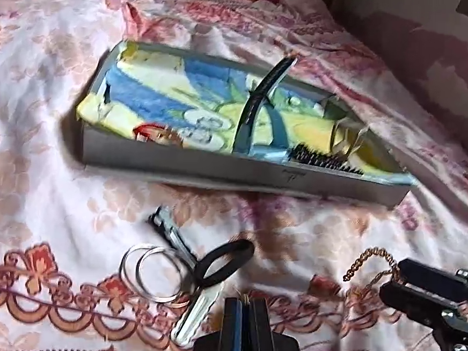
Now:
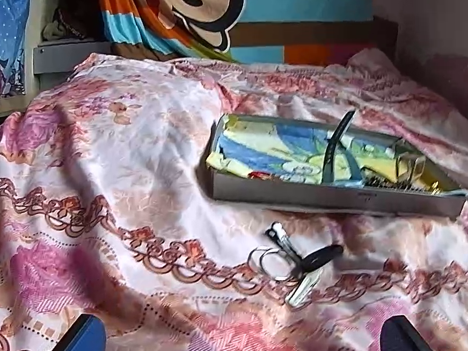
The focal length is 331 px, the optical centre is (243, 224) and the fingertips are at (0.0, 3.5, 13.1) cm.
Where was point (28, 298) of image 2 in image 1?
out of view
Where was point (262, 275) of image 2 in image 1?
[137, 297]
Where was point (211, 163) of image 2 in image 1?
[83, 114]
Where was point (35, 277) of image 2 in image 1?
out of view
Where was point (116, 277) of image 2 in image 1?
out of view
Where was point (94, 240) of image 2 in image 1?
out of view
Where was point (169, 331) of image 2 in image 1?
out of view
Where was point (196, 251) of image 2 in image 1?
[43, 265]
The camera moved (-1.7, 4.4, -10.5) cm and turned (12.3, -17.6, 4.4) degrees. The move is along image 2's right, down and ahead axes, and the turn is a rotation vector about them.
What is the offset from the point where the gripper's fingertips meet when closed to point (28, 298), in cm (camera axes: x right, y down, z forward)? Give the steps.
Match in image 1: out of view, so can't triangulate
Estimated depth ≈ 17.9 cm
Right of the camera ≈ -14.0 cm
Down from the camera ≈ 4.8 cm
Offset = (right, down, depth) − fingertips = (-14.0, 4.8, 17.9) − (0.0, 3.5, 13.1) = (-14.0, 1.3, 4.8) cm
Between the fingers? no
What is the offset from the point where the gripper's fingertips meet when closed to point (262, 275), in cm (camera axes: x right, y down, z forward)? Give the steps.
Match in image 1: (137, 297)
Lens distortion: small
Without the rotation = (137, 297) rotated by (-12.3, 17.6, -4.4) degrees = (247, 376)
Disparity in y = 376 − 275 = 101 px
Pixels from centre = 376 − 224 = 152 px
Depth = (focal length × move down − pixels from centre × move ahead) / disparity = (331 × 4.4 − 152 × (-10.5)) / 101 = (1456.4 − (-1596)) / 101 = 3052.4 / 101 = 30.2 cm
Right of the camera = (x − centre x) × depth / focal length = (262 − 243) × 30.2 / 331 = 1.7 cm
Down from the camera = (y − centre y) × depth / focal length = (275 − 224) × 30.2 / 331 = 4.7 cm
Offset = (right, down, depth) − fingertips = (1.7, 4.7, 30.2) − (0.0, 3.5, 13.1) = (1.7, 1.2, 17.1) cm
Between the fingers? no
